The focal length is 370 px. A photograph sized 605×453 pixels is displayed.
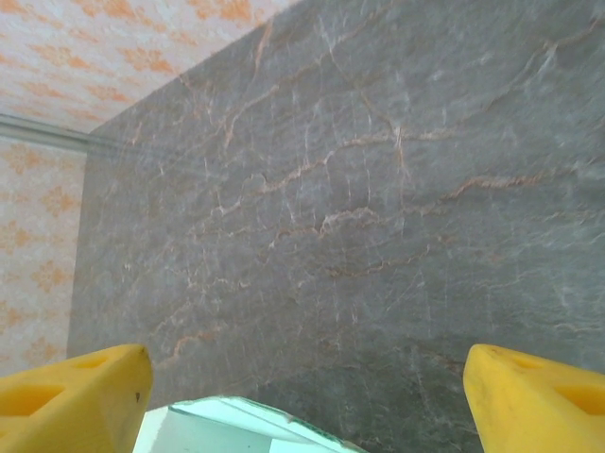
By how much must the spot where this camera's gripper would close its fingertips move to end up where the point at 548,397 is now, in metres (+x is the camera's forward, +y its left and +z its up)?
(-0.029, -0.042, 0.004)

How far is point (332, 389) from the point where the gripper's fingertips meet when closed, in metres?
0.123

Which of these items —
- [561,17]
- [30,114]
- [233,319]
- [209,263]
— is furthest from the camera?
[30,114]

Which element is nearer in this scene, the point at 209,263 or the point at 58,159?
the point at 209,263

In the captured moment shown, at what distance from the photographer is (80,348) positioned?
0.592m

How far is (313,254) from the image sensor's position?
0.222 m

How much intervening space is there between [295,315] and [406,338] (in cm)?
7.8

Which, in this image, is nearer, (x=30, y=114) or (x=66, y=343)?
(x=30, y=114)

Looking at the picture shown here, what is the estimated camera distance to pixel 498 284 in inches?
5.69

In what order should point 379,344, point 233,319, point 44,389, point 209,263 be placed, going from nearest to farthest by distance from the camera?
point 44,389 → point 379,344 → point 233,319 → point 209,263

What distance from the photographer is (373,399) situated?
0.182m

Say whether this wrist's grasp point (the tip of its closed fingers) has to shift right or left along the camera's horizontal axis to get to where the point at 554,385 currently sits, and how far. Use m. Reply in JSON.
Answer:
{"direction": "right", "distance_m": 0.046}

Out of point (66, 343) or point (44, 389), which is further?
point (66, 343)

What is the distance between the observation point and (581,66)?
130 mm

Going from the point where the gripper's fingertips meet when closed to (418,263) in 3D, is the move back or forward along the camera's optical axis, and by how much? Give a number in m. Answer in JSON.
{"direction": "forward", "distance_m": 0.078}

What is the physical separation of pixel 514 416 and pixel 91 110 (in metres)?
0.633

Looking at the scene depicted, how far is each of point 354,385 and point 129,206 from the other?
1.294ft

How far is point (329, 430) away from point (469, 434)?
81mm

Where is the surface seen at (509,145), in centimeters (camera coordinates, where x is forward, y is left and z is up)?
(14.6, -8.1, 3.1)

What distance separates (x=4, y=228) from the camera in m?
0.638

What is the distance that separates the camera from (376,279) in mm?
187

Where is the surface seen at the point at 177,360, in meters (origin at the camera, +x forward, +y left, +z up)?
(0.340, 0.119, -0.127)

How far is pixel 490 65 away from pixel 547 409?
13.9 cm

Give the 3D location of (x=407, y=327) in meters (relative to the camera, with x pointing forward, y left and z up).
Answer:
(0.172, -0.047, -0.048)

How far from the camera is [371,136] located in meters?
0.198

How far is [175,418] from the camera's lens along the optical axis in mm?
156

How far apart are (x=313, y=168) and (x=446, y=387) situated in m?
0.138
